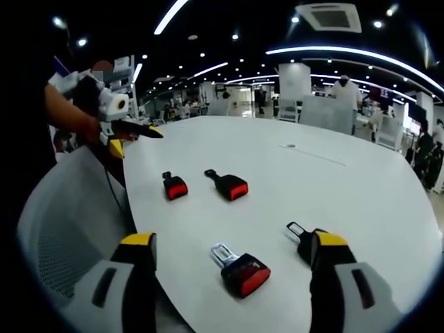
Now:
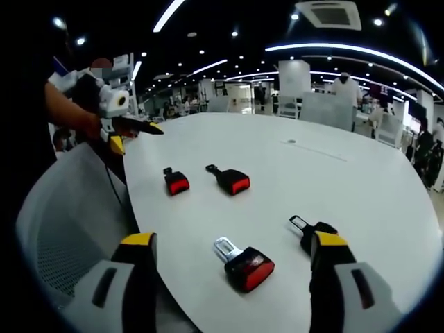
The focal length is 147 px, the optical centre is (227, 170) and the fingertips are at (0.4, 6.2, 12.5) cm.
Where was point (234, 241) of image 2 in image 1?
[231, 247]
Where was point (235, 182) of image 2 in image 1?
[233, 187]
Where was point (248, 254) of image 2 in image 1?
[244, 260]
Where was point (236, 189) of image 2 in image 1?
[235, 195]
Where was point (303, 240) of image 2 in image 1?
[300, 247]
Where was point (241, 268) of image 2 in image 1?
[237, 274]
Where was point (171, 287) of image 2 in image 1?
[169, 291]
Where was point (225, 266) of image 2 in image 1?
[221, 272]
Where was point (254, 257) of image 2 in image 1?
[251, 263]
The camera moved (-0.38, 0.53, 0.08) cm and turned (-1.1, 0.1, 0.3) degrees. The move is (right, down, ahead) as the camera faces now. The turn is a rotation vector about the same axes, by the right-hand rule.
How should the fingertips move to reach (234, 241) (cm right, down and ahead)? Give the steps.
Match in image 1: (231, 247)
Lens distortion: small
With the camera's turn undone = (231, 247) rotated by (1.1, -0.1, -0.3) degrees = (231, 243)
Disparity in x = 231 - 234 = -3 px, too small to triangulate
Estimated depth ≈ 20.7 cm
Right of the camera ≈ 1.2 cm
Down from the camera ≈ 11.0 cm
Offset = (right, down, depth) - fingertips = (1.2, 11.0, 20.7) - (0.4, 6.2, 12.5) = (0.8, 4.8, 8.2) cm
Is that point where the fingertips would close? no
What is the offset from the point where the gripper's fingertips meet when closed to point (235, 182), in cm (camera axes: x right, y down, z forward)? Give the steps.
Match in image 1: (233, 187)
Lens distortion: small
With the camera's turn undone = (233, 187) rotated by (1.1, -0.1, -0.3) degrees = (233, 184)
Disparity in x = 233 - 235 = -2 px, too small to triangulate
Estimated depth ≈ 29.8 cm
Right of the camera = (x - centre x) × depth / focal length = (235 - 227) × 29.8 / 147 = 1.6 cm
Down from the camera = (y - centre y) × depth / focal length = (182 - 170) × 29.8 / 147 = 2.4 cm
Offset = (right, down, depth) - fingertips = (1.6, 2.4, 29.8) - (0.4, 6.2, 12.5) = (1.2, -3.8, 17.3) cm
Is that point where the fingertips would close? no
